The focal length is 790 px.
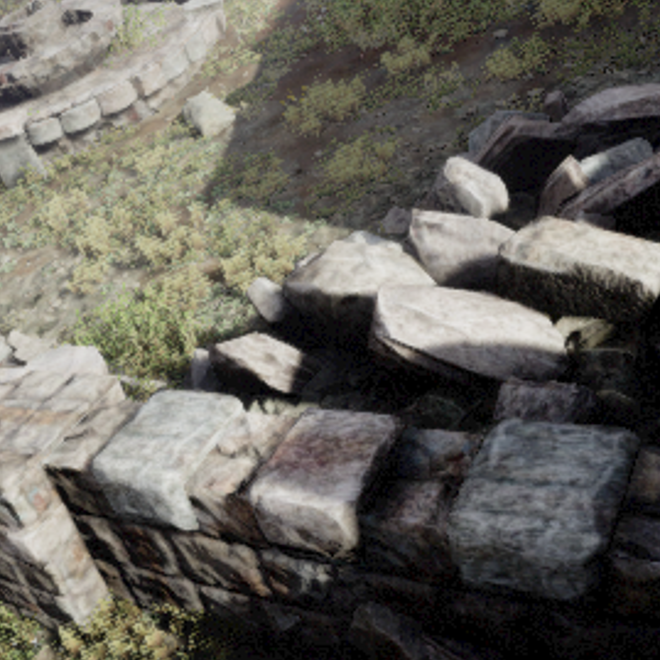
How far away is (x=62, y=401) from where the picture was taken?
5.43 m

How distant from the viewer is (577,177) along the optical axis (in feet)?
20.9

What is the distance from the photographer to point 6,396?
5.67 metres

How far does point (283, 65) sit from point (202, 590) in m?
9.20

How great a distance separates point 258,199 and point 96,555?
5.42 meters

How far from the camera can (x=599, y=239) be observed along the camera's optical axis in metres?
5.46

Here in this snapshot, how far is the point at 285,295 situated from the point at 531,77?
459cm

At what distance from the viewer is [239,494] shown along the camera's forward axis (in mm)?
4264

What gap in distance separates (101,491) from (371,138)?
248 inches

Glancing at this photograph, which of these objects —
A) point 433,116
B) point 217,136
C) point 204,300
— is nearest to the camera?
point 204,300

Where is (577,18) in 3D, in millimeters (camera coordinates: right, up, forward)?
(2616, 3269, 10118)

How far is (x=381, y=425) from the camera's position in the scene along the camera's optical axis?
14.6ft

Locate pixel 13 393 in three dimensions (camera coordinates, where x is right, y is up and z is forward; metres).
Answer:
(-2.40, -0.48, 5.68)

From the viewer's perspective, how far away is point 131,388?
7.58 m

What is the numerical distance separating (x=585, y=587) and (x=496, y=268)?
254 centimetres

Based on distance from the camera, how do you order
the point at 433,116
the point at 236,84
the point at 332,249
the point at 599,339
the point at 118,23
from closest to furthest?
the point at 599,339 < the point at 332,249 < the point at 433,116 < the point at 236,84 < the point at 118,23

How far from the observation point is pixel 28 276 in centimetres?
1005

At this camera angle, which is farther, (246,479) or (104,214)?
(104,214)

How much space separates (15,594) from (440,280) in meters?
4.03

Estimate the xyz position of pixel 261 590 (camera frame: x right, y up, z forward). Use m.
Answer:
(-0.43, -1.63, 4.69)

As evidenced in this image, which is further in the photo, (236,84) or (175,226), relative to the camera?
(236,84)

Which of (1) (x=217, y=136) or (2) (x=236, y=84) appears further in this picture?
(2) (x=236, y=84)

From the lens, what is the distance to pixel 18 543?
15.9ft
